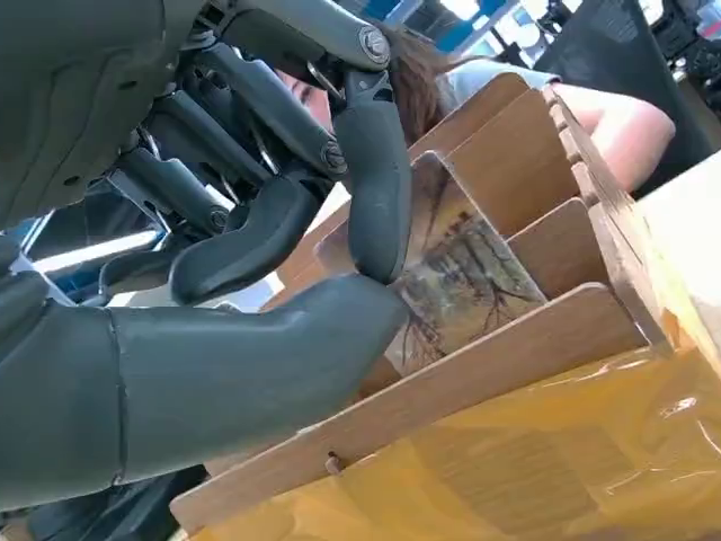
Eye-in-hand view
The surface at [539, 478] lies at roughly 12 cm from the camera.
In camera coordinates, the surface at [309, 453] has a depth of 16 cm.
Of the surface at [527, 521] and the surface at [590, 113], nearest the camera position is the surface at [527, 521].
